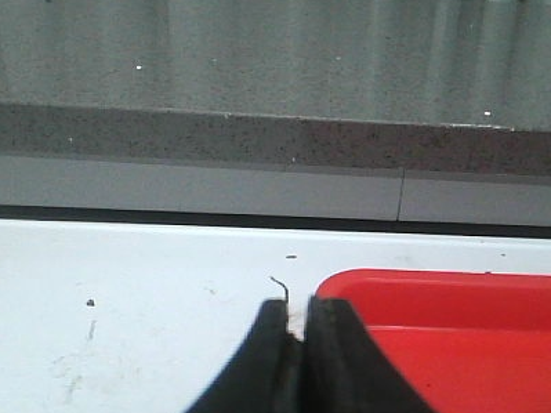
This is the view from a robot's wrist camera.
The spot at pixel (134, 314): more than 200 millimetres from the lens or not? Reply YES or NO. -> YES
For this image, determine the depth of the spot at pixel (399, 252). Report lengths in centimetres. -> ~53.1 centimetres
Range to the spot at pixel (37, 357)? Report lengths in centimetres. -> ~40.1 centimetres
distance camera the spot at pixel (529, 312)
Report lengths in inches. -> ~17.0 inches
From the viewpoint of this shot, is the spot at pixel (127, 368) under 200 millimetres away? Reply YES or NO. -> NO
